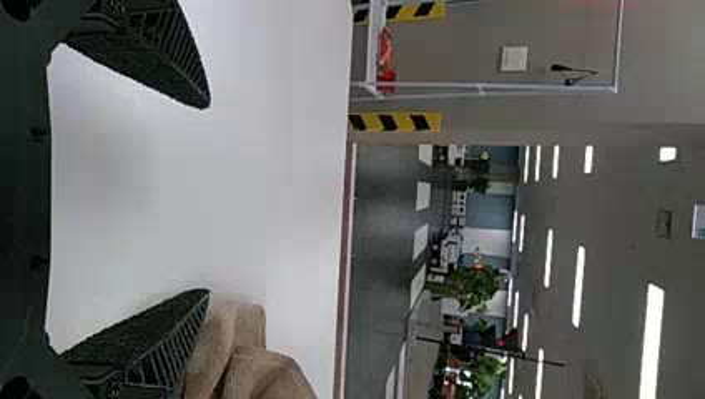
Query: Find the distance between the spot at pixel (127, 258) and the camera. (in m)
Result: about 0.226 meters
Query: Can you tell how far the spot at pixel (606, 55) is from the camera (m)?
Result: about 1.757 meters
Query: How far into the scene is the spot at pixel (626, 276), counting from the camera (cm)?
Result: about 408.4 centimeters
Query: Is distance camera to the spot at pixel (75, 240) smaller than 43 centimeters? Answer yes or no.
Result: yes
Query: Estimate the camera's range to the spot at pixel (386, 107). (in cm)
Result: about 211.4 centimeters
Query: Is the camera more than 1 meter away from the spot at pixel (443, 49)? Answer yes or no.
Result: yes
